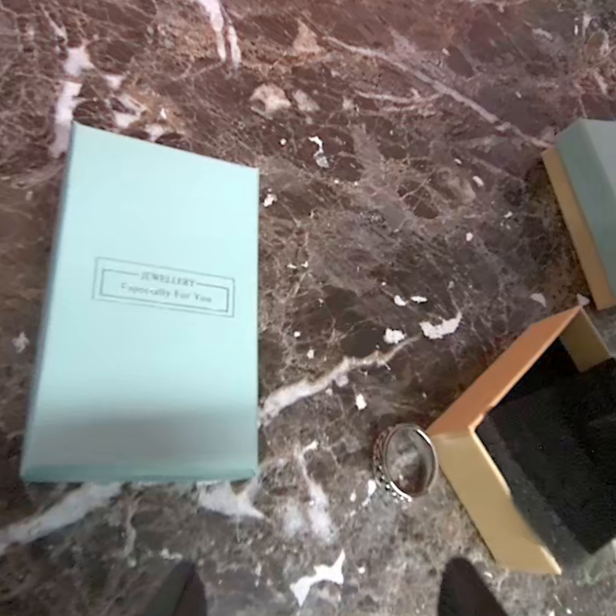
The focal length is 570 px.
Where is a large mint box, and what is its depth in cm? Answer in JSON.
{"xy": [143, 400], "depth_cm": 12.9}
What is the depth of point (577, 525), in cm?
17.2
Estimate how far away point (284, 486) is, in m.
0.167
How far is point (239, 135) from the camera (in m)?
0.201
